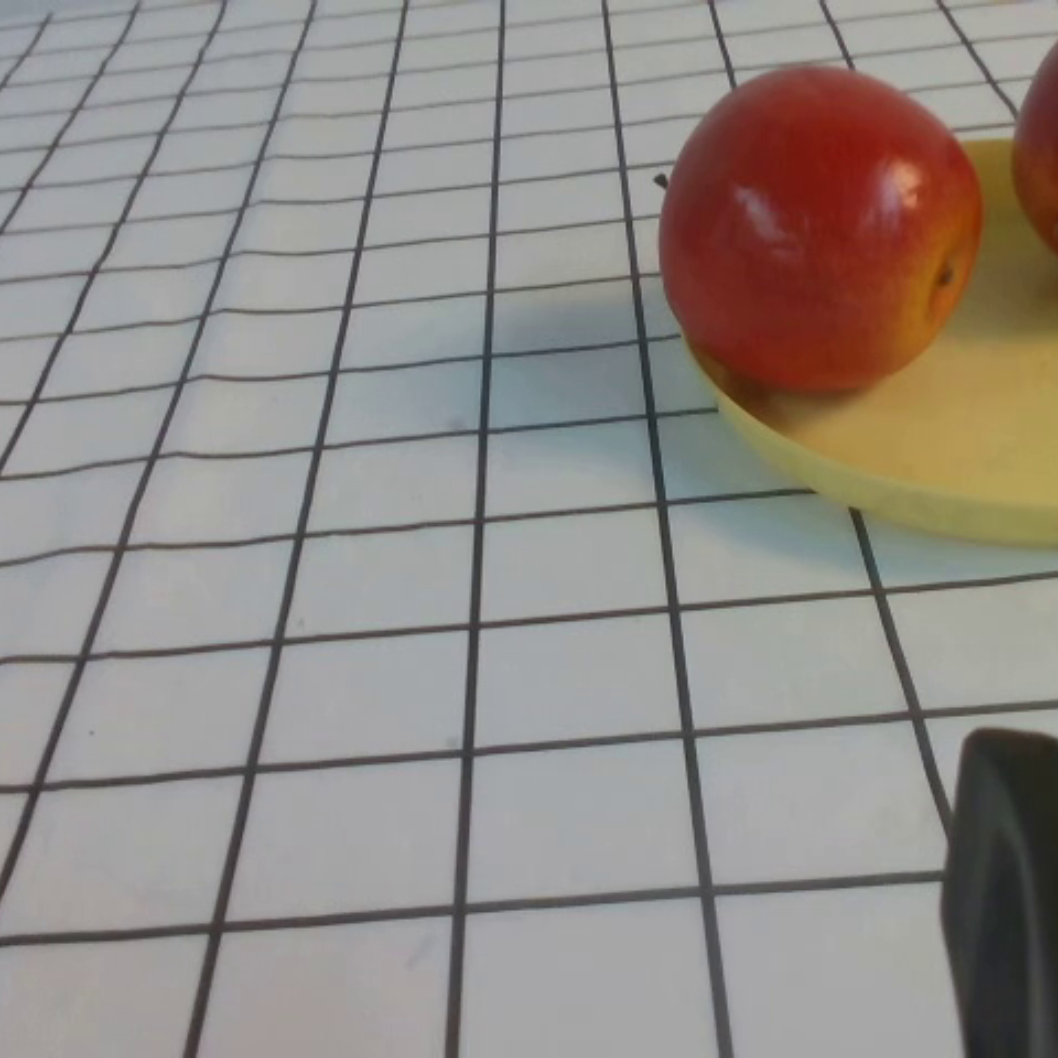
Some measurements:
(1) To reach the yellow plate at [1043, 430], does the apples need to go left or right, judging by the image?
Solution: right
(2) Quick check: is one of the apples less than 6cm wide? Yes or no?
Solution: no
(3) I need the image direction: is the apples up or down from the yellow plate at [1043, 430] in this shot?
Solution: up
